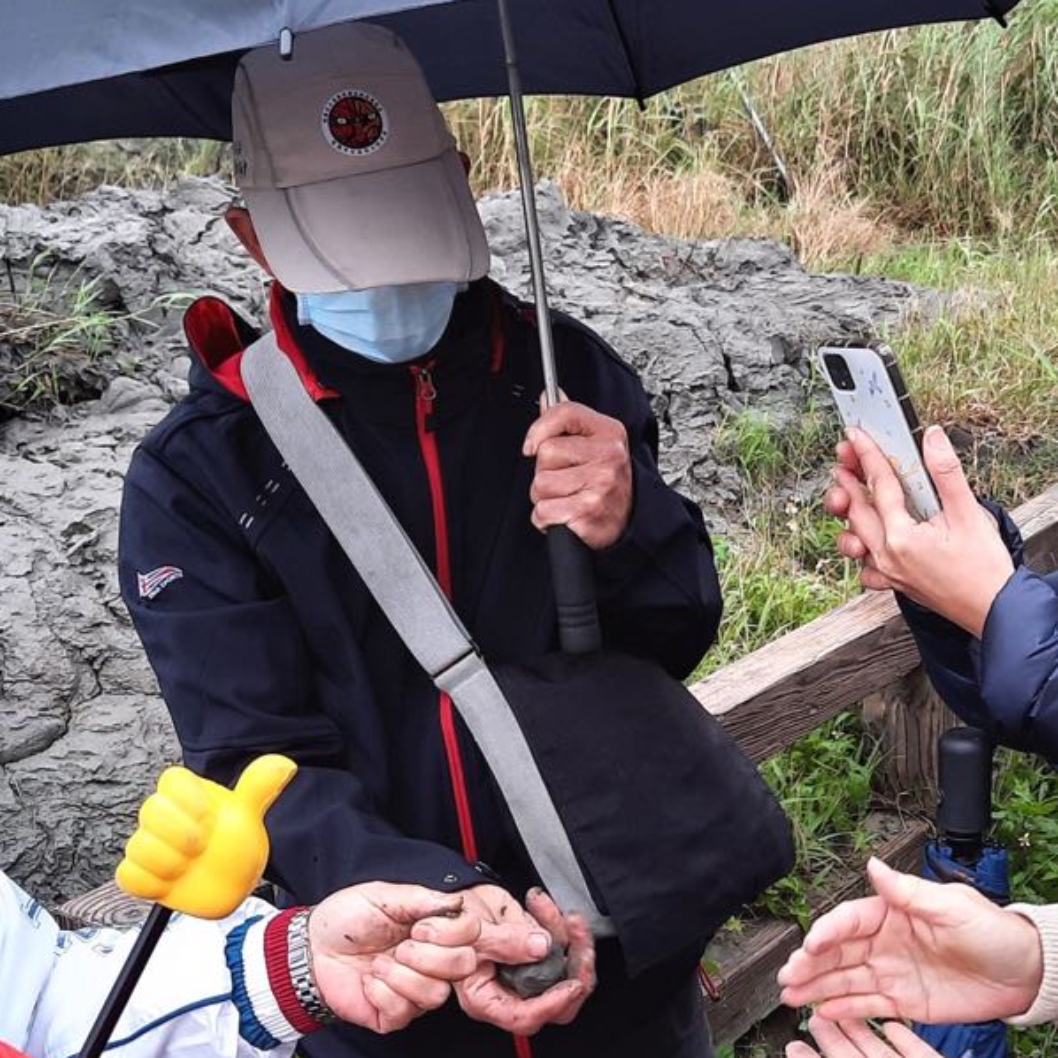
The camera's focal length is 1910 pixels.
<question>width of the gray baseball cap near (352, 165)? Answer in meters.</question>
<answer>0.16 metres</answer>
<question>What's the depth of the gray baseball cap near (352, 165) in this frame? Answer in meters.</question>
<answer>1.41 metres</answer>
